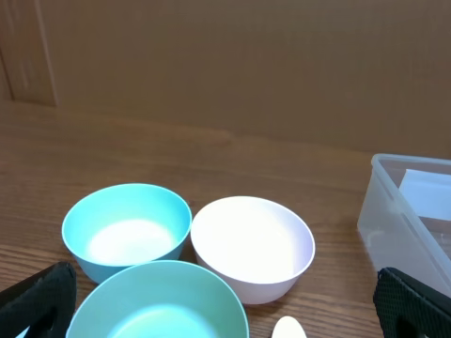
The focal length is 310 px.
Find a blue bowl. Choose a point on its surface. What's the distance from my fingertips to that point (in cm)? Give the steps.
Where the fingertips would meet: pixel (225, 278), depth ≈ 9.5 cm
Blue bowl: pixel (165, 299), depth ≈ 25.7 cm
Ahead = object depth - fingertip depth = 25.7 - 9.5 = 16.2 cm
Right of the fingertips ≈ -5.2 cm
Down from the fingertips ≈ 7.5 cm
Distance = √(ahead² + right² + down²) = √(16.2² + (-5.2)² + 7.5²) = 18.6 cm
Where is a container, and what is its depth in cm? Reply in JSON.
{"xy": [253, 243], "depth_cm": 34.1}
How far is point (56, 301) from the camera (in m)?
0.084
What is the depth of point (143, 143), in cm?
53.6
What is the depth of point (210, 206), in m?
0.322
